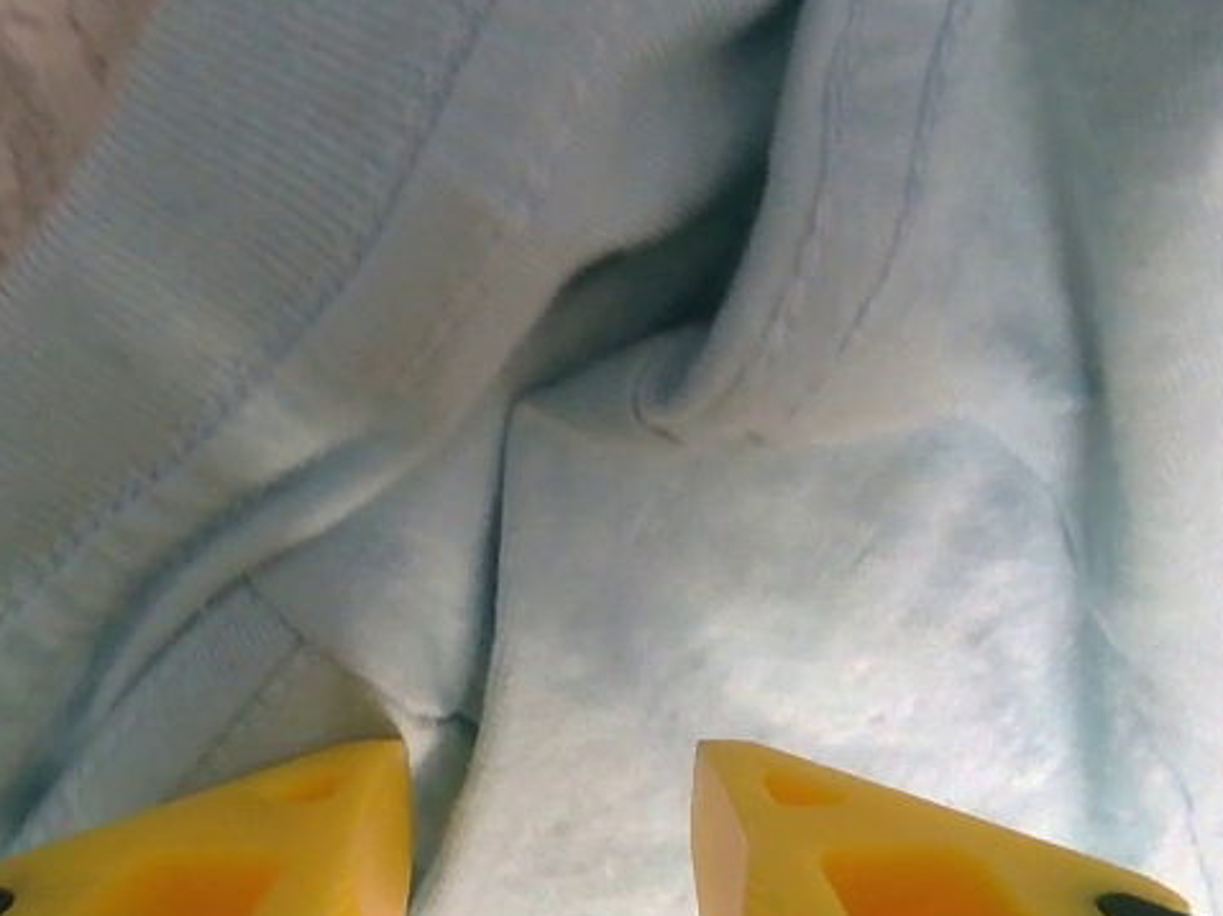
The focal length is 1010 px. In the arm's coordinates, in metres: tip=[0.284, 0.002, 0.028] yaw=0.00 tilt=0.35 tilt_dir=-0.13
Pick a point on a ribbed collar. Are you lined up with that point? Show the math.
Ribbed collar: pixel (139, 372)
Going straight down, the gripper lands at: (519, 729)
Gap right in the image ~ -0.028 m
Gap up in the image ~ 0.042 m
Image right, in the arm's axes = (cos(yaw), sin(yaw)) = (cos(0.00), sin(0.00)) = (1.000, 0.000)
Image up, in the arm's axes = (-sin(yaw), cos(yaw)) = (0.000, 1.000)
Move = gap right * image right + gap up * image up = -0.028 * (1.000, 0.000) + 0.042 * (0.000, 1.000) = (-0.028, 0.042) m
Goal = tip + move = (0.284, 0.002) + (-0.028, 0.042) = (0.256, 0.044) m
Length of the move = sqrt((-0.028)**2 + 0.042**2) = 0.050 m
Lined up (within 0.02 m)? 0.050 >= 0.02, so no
